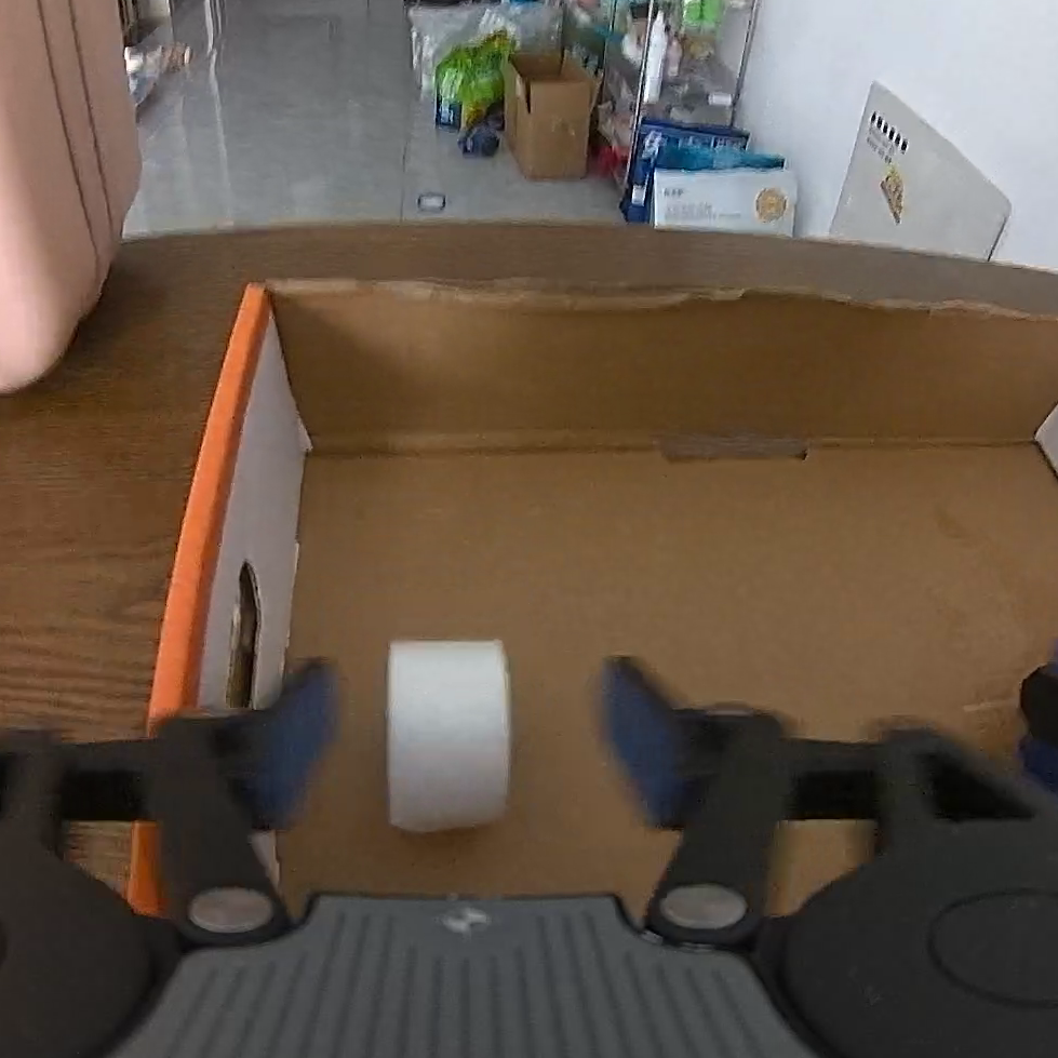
Quick one: is the white tape roll under 0.01 meters wide? True or false?
Answer: false
What's the camera depth reading for the white tape roll?
Answer: 0.165 meters
